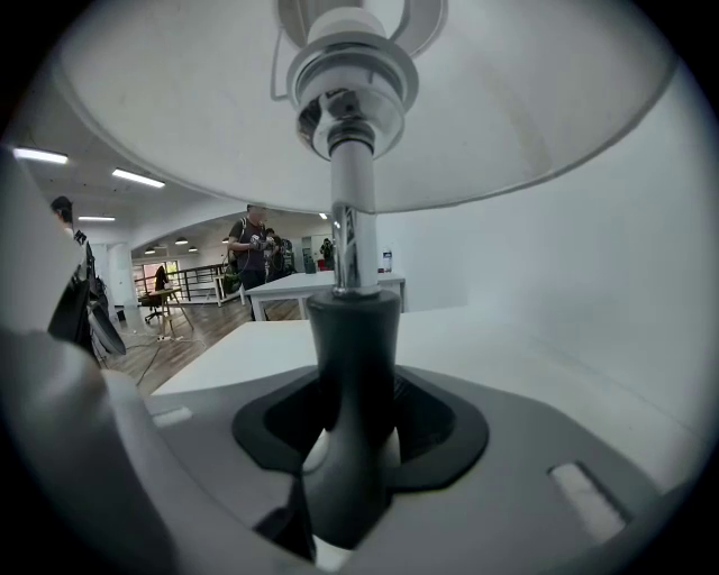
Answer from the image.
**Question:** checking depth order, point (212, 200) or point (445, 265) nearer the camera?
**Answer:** That would be point (445, 265).

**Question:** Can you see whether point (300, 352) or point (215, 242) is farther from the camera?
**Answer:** Point (215, 242) is farther.

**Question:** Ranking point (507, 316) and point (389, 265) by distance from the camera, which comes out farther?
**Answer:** Point (389, 265) is the farther one.

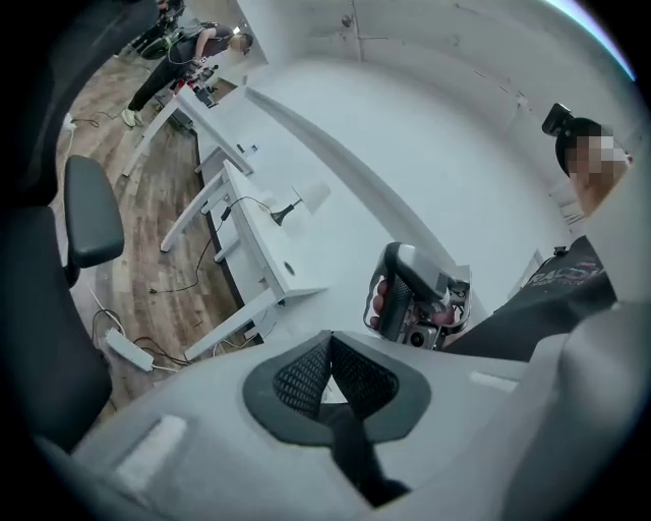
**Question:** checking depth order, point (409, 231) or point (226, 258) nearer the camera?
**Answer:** That would be point (409, 231).

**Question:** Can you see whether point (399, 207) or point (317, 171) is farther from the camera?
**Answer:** Point (317, 171) is farther.

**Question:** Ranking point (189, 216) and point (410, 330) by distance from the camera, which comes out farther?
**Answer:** Point (189, 216) is the farther one.

